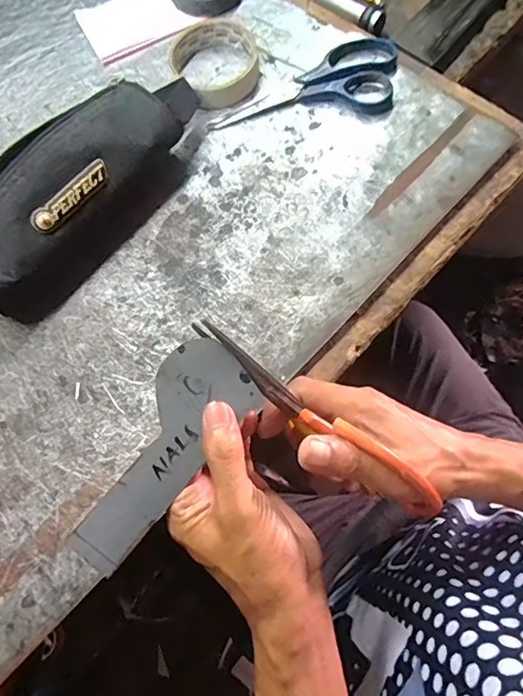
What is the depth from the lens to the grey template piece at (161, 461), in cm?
28.8
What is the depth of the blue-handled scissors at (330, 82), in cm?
46.1
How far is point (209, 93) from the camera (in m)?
0.470
